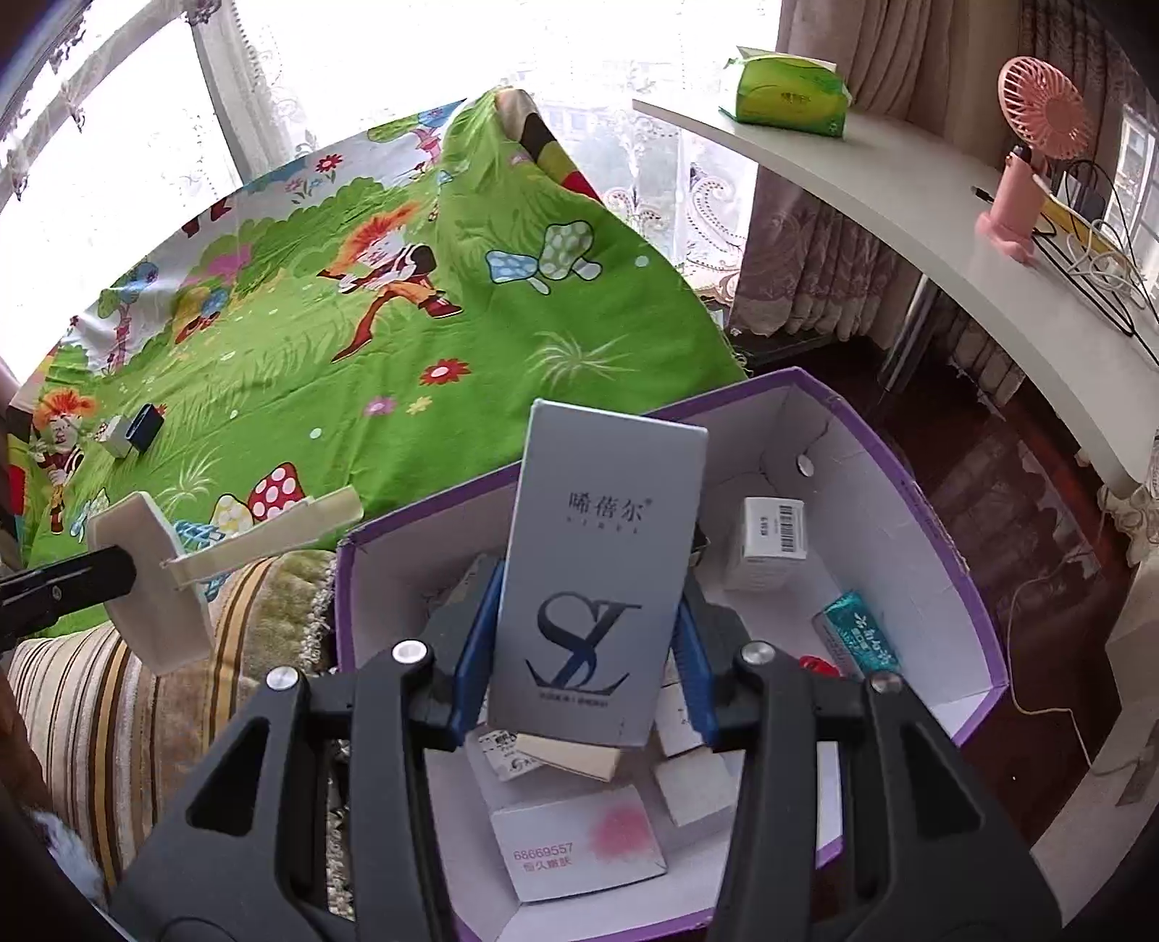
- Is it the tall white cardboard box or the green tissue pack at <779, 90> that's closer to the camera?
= tall white cardboard box
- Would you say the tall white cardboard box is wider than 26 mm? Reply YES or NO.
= YES
